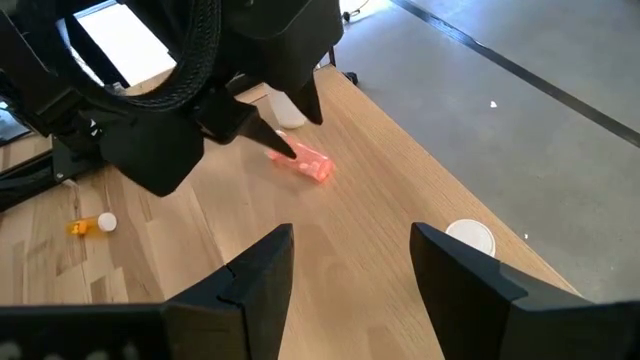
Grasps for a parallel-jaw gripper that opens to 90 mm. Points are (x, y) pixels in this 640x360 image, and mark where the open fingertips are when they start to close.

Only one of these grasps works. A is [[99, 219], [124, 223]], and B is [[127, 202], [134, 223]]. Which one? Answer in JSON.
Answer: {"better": "A", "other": "misses"}

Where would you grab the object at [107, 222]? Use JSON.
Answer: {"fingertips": [[100, 246], [117, 205]]}

